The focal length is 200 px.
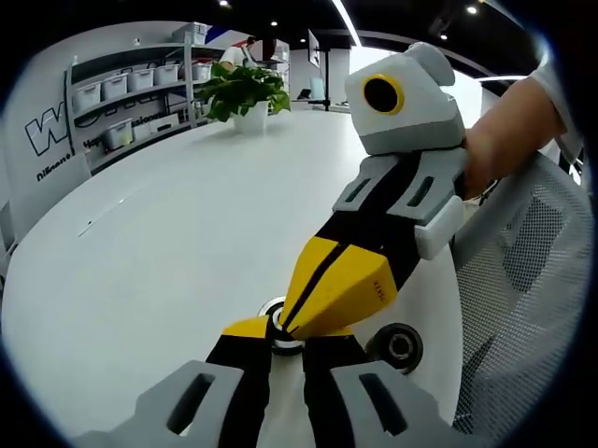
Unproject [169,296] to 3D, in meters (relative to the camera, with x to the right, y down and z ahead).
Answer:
(-0.118, 0.065, 0.151)

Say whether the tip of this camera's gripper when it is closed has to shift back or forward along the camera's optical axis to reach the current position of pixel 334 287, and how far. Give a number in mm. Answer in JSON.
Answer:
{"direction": "back", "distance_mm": 40}

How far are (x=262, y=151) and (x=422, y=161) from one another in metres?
0.447

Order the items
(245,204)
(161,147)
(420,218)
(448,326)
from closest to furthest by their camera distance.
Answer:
(420,218), (448,326), (245,204), (161,147)

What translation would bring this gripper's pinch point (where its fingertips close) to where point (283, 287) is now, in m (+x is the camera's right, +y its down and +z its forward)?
(-0.014, -0.006, 0.053)

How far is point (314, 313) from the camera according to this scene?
0.244 ft

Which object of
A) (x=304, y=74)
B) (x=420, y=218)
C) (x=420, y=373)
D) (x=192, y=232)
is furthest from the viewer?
(x=304, y=74)

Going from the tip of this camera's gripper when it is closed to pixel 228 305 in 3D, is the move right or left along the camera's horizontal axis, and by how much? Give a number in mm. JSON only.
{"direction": "left", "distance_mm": 59}

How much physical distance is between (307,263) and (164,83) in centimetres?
242.3

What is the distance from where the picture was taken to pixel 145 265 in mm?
177

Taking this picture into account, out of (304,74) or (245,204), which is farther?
(304,74)

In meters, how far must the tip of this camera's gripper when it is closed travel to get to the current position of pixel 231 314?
0.064

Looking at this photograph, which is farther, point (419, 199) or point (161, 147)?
point (161, 147)

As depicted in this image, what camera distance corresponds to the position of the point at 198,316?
0.457 feet

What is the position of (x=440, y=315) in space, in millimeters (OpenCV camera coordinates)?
(134, 82, 133)

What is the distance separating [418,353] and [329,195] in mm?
244

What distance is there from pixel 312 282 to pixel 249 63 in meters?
1.738

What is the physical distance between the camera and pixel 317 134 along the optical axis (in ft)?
2.141

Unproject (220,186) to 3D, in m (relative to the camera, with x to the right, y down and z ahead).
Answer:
(-0.129, -0.071, 0.324)

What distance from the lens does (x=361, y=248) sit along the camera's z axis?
83 millimetres

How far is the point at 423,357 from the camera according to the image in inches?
4.15

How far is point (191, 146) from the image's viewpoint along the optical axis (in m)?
0.603

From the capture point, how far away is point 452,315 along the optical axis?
129mm

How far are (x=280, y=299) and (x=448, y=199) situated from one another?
0.124m

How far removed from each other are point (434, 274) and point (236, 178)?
0.343 meters

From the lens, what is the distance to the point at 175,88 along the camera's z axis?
162.9 centimetres

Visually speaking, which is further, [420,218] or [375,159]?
[375,159]
